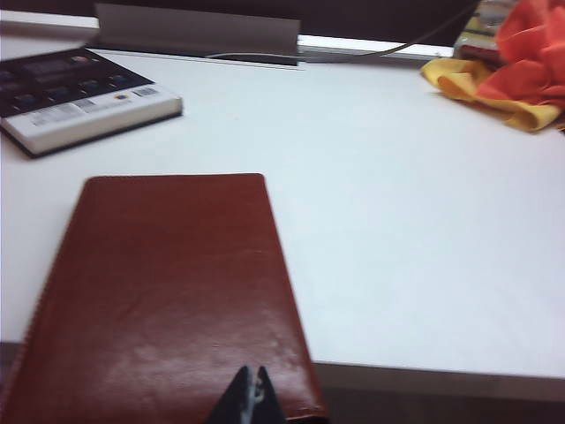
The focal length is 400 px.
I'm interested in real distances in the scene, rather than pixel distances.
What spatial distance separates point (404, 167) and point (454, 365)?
0.779 ft

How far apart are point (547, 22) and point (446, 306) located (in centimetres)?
52.6

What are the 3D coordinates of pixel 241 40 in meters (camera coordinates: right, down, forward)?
(-0.086, -0.318, 0.752)

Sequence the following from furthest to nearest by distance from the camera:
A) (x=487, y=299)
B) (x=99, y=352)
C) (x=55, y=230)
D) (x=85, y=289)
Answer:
(x=55, y=230), (x=487, y=299), (x=85, y=289), (x=99, y=352)

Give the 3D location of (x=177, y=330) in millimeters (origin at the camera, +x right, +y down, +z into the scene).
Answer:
(-60, 65, 219)

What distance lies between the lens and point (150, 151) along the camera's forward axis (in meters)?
0.418

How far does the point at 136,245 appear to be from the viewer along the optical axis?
27.0cm

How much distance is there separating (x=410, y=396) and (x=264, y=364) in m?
0.101

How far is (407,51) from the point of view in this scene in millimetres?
800

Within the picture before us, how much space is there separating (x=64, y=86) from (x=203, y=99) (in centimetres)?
16.5

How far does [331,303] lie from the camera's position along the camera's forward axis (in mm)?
269

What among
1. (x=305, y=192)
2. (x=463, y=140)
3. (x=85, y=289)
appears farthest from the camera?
(x=463, y=140)

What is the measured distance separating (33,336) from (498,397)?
0.876 ft

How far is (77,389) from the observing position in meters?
0.189

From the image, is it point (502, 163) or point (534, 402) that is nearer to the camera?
point (534, 402)

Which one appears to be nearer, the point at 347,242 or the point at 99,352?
the point at 99,352

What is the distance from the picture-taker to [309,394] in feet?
0.647

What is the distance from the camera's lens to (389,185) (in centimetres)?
39.7

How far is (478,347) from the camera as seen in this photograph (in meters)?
0.249

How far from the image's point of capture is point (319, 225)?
33.7cm

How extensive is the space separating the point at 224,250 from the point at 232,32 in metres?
0.596

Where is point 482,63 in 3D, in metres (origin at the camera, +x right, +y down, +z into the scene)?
(0.315, -0.239, 0.652)

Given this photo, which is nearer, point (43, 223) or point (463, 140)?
point (43, 223)
